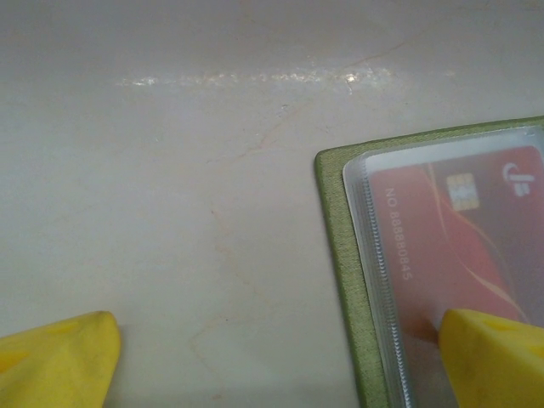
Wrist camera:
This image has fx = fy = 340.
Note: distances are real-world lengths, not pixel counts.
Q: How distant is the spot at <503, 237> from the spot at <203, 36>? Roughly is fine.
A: 5 in.
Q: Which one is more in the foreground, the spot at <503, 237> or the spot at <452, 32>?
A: The spot at <503, 237>.
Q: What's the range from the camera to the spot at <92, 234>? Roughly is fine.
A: 4 in.
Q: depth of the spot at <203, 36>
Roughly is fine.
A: 4 in.
